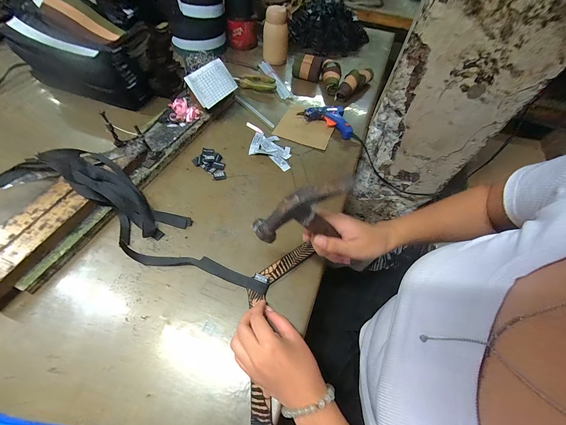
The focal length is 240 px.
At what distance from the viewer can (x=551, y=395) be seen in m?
0.153

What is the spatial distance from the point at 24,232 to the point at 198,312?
0.284 meters

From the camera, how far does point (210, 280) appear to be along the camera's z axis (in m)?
0.373

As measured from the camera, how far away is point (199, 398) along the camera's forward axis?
29.3cm

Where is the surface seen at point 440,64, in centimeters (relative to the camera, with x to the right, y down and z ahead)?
(24.9, -23.5, 37.6)

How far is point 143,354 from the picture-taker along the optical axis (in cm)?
31.6

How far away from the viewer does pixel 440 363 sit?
0.680ft

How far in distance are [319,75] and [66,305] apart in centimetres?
78.6

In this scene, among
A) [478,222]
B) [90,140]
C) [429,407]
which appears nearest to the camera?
[429,407]

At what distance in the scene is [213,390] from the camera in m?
0.298

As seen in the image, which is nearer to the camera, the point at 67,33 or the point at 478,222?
the point at 478,222

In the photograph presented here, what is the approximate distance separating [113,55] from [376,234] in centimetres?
63.5

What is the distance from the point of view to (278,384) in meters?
0.271

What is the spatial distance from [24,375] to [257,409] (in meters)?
0.293

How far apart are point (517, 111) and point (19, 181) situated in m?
0.829

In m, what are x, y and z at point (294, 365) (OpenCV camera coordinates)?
(0.013, 0.176, 0.274)

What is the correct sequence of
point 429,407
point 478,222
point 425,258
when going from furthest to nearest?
point 478,222, point 425,258, point 429,407

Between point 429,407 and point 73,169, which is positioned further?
point 73,169

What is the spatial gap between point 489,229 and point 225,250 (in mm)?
393

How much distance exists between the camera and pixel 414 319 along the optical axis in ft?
0.801

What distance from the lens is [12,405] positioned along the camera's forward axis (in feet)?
0.916

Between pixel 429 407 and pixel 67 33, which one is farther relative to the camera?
pixel 67 33

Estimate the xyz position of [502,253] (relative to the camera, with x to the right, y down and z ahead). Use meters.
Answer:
(0.198, 0.037, 0.215)
